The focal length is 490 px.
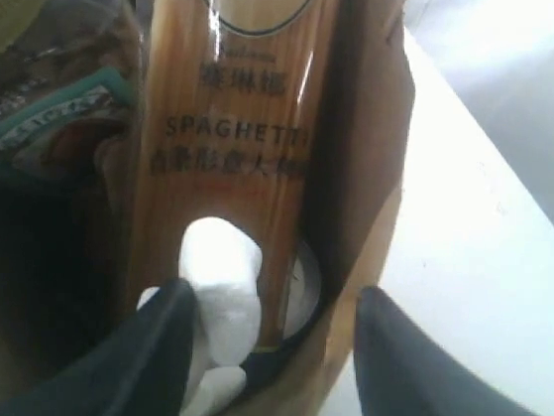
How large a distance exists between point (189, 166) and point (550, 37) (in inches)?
16.37

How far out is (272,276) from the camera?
0.23 meters

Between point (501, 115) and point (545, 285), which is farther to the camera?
point (501, 115)

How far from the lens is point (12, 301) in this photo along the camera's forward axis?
0.20 m

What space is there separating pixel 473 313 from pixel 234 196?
0.29m

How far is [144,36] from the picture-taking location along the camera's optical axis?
18.0 cm

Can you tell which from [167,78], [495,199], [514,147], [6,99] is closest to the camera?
[6,99]

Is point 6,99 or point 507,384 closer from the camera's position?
point 6,99

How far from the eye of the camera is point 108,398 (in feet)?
0.23

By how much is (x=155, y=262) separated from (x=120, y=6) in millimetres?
108

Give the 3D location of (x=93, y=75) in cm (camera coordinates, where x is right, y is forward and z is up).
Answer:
(-6.4, 17.1, 4.6)

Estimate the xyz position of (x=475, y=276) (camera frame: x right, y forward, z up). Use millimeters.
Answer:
(172, 430, -59)

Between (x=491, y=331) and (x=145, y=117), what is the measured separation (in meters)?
0.35

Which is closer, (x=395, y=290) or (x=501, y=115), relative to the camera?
(x=395, y=290)

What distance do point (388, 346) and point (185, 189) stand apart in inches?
5.29

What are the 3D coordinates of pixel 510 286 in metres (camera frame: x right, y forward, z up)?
(0.203, 0.431, -0.068)

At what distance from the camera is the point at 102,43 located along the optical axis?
16.3cm

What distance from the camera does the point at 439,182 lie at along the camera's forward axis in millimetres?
459

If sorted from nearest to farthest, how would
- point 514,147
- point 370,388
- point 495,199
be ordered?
point 370,388 → point 495,199 → point 514,147

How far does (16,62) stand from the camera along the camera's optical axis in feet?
0.47

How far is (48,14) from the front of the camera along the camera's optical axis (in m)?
0.14

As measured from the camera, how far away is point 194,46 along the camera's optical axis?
0.19 metres

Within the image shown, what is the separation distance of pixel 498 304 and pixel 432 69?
242 mm
